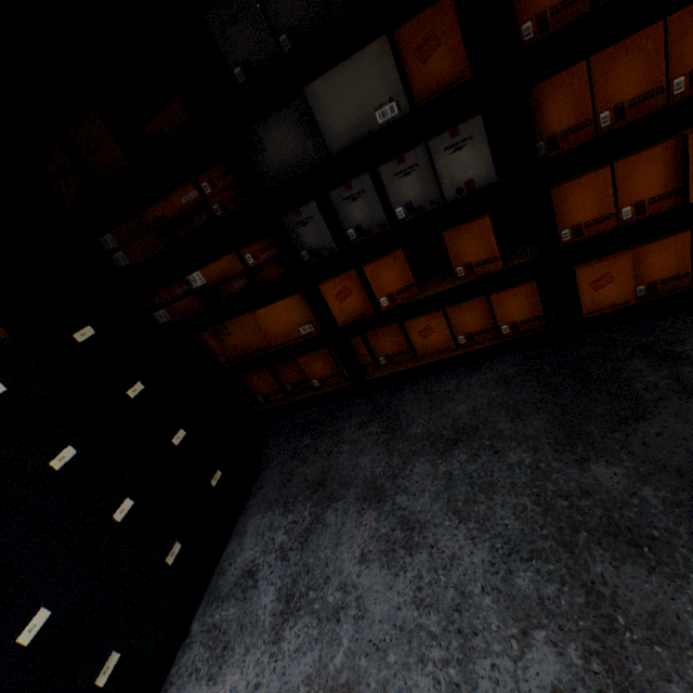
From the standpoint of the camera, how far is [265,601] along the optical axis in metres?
1.44

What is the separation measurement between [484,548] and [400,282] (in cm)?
132

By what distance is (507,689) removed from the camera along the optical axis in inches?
36.5

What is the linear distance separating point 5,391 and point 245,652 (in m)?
1.27

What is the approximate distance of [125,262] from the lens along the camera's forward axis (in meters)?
2.17

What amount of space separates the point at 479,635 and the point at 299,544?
83cm

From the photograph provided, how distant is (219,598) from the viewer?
5.10ft

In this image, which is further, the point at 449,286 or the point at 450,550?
the point at 449,286

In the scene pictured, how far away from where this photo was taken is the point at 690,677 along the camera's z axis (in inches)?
32.0

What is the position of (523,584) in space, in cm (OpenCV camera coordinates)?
(56, 76, 110)

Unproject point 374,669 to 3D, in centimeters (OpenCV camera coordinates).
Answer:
(9, 102, 109)

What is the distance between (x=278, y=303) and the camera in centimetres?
215

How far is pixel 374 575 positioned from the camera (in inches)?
52.5

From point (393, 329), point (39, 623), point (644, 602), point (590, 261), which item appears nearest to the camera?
point (644, 602)

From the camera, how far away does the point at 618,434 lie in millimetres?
1362

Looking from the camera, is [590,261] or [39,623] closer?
[39,623]

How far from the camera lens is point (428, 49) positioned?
1.40 metres

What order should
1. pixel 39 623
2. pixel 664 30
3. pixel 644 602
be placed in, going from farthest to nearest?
pixel 664 30, pixel 39 623, pixel 644 602

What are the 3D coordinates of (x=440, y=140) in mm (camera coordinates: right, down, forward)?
(416, -916, 1538)

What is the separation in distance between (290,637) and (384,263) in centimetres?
171

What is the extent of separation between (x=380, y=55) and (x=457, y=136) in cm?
45

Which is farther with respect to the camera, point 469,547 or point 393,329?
point 393,329

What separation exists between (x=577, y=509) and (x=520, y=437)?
0.38m
